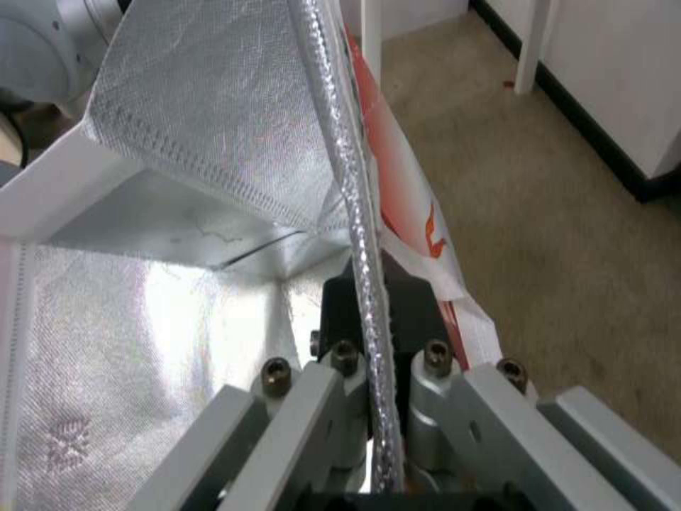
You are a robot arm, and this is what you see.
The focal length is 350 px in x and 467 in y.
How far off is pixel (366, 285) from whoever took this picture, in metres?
0.095 m

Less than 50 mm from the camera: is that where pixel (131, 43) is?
No

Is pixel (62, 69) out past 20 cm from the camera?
Yes

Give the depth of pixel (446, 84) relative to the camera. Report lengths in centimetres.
120.2 cm

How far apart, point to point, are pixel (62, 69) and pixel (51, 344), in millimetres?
279 mm

